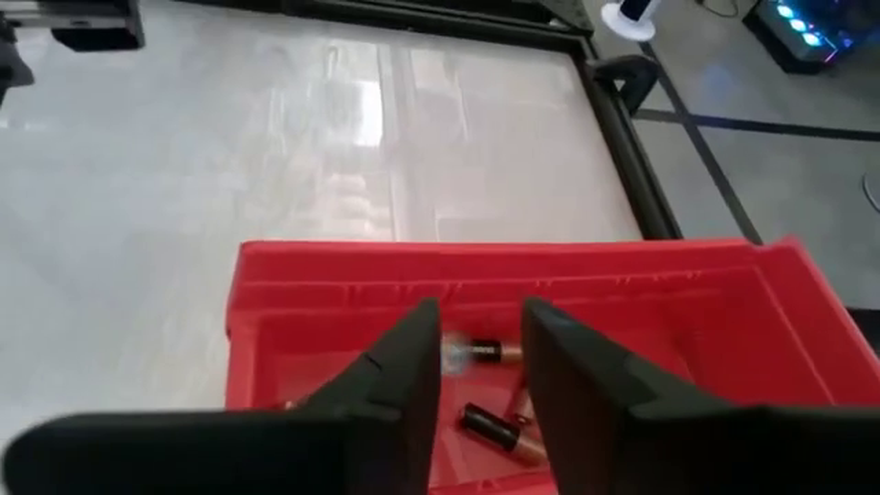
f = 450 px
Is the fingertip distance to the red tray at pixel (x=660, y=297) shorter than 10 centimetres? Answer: No.
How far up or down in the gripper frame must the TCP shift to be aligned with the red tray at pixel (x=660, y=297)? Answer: Down 6.6 centimetres.
